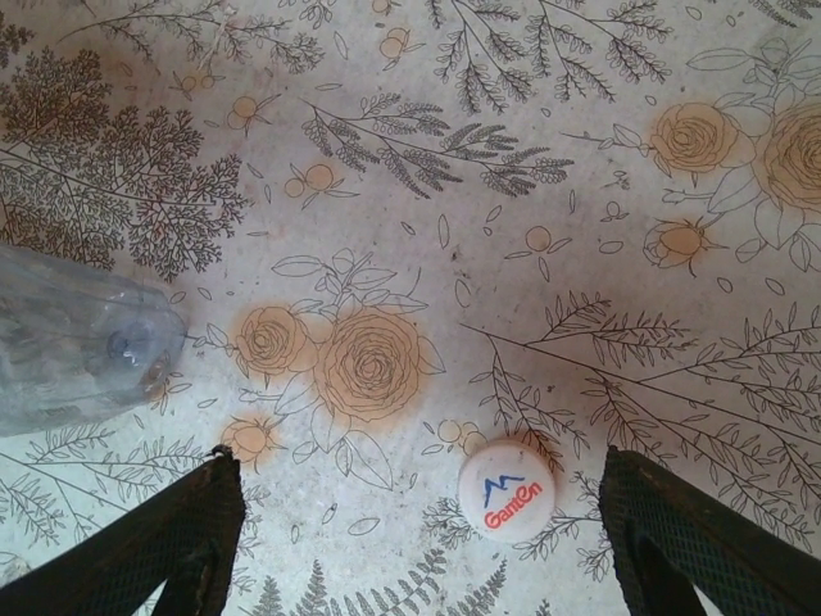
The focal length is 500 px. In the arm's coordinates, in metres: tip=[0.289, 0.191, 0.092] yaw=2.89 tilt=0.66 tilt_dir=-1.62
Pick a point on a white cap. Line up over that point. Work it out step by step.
White cap: pixel (503, 488)
Where the gripper would land: (457, 442)
Offset right in the image ~ 0.016 m
Offset up in the image ~ -0.013 m
Image right, in the arm's axes = (cos(yaw), sin(yaw)) = (cos(2.89), sin(2.89)) = (-0.969, 0.249)
Image up, in the arm's axes = (-sin(yaw), cos(yaw)) = (-0.249, -0.969)
Move = offset right * image right + offset up * image up = 0.016 * (-0.969, 0.249) + (-0.013) * (-0.249, -0.969) = (-0.012, 0.017) m
Target = tip + move = (0.289, 0.191) + (-0.012, 0.017) = (0.277, 0.208) m
Distance to move = sqrt((-0.012)**2 + 0.017**2) = 0.021 m
Lined up before moving (within 0.02 m)? 0.021 >= 0.02, so no
